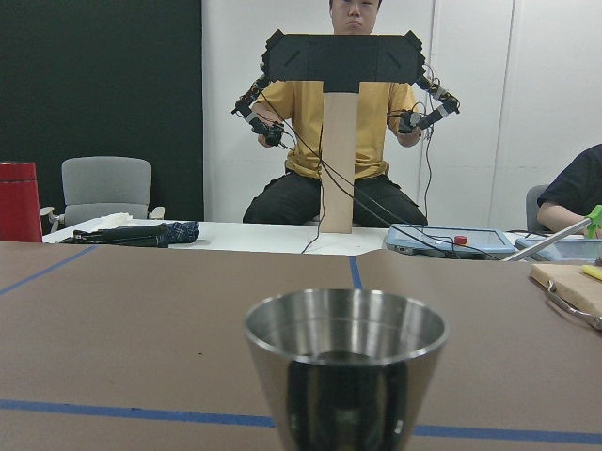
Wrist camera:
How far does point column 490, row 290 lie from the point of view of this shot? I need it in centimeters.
I'd say 53.3 centimeters.
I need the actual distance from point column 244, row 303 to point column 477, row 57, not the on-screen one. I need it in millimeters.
Around 2358 millimeters.
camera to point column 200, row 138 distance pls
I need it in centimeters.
234.6 centimeters, roughly.
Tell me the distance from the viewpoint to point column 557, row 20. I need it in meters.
2.302 meters from the camera.
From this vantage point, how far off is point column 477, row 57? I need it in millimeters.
Its depth is about 2356 millimeters.
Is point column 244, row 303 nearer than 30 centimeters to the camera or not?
No.
